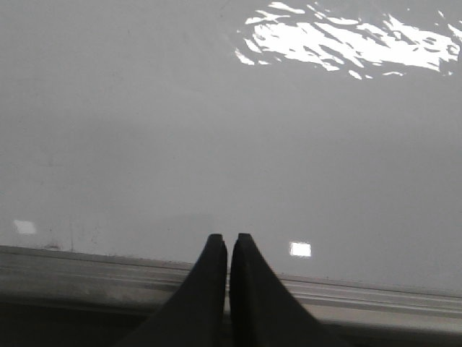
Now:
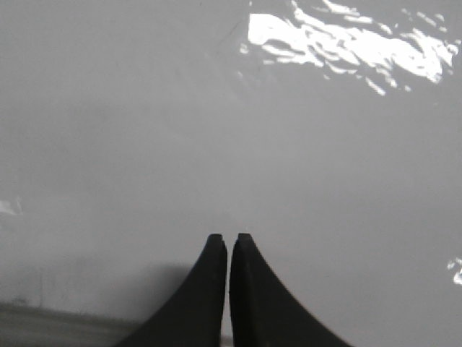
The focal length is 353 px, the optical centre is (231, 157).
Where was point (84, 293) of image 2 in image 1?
[112, 237]
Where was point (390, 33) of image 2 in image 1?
out of view
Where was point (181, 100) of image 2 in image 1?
[191, 55]
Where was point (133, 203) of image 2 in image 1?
[152, 152]
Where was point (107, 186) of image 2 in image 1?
[127, 137]
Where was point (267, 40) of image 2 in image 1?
out of view
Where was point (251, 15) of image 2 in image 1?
out of view
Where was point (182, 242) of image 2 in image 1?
[200, 186]
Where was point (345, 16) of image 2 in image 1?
out of view
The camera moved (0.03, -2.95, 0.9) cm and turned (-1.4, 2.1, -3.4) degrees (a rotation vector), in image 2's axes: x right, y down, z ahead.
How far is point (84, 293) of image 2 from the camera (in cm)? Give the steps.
Match in image 1: (112, 237)
Lens distortion: small
Corrected for the turn = (112, 237) rotated by (1.4, -2.1, 3.4) degrees = (94, 221)
Disparity in y = 221 − 293 = -72 px
Pixels from centre = 221 − 157 = 64 px
Depth = (focal length × move down − pixels from centre × move ahead) / disparity = (353 × (-2.95) − 64 × 0.9) / (-72) = (-1041.35 − 57.6) / (-72) = -1098.95 / (-72) = 15.3 cm
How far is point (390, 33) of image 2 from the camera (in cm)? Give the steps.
Match in image 1: out of view, so can't triangulate
Depth ≈ 17.6 cm
